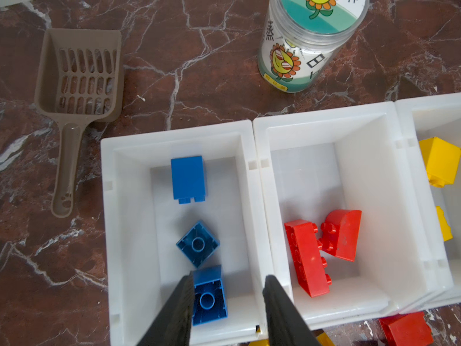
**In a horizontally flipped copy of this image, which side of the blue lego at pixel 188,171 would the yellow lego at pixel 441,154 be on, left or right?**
left

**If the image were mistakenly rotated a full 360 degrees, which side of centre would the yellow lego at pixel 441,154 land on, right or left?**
right

